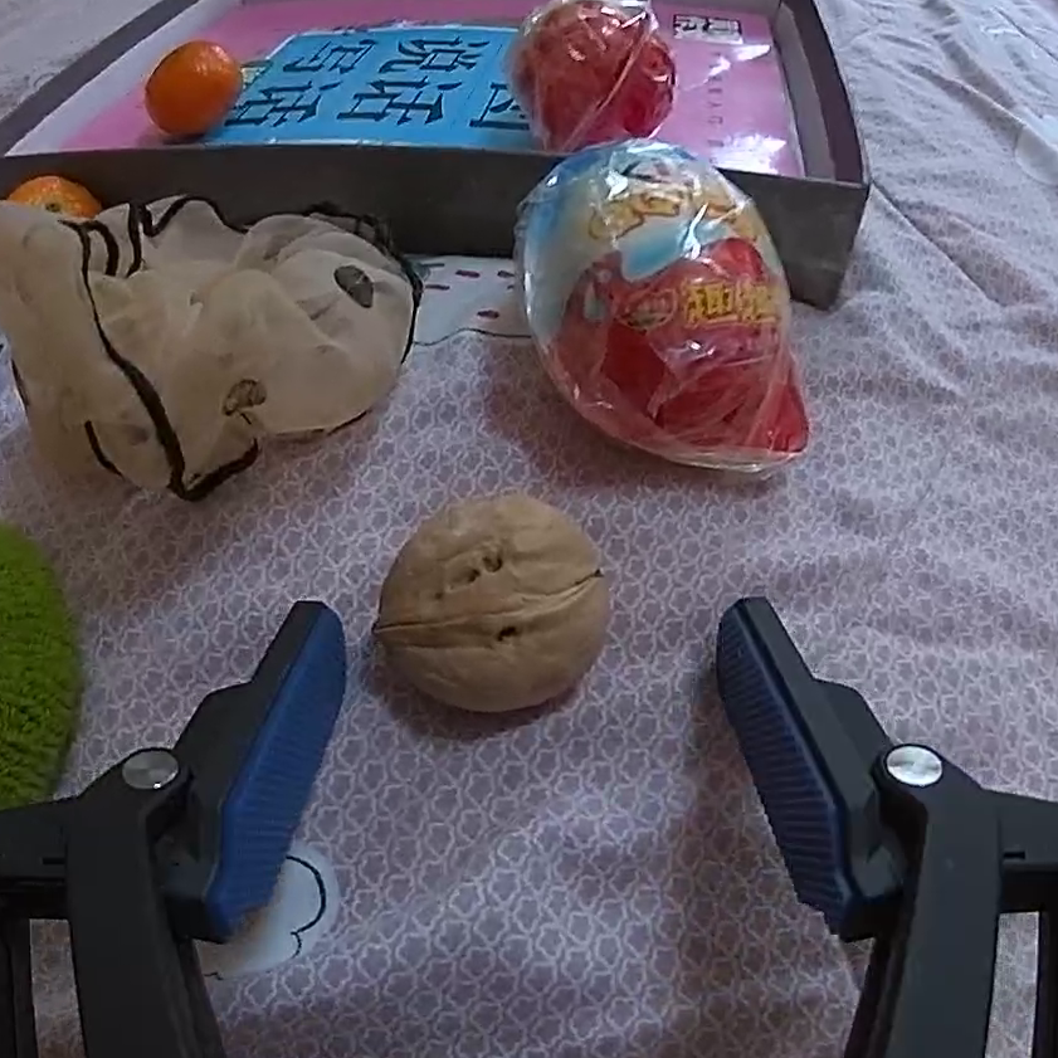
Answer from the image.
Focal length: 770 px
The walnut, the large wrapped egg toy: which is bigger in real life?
the large wrapped egg toy
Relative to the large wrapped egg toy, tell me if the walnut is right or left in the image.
left
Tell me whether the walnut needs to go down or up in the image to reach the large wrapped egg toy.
up
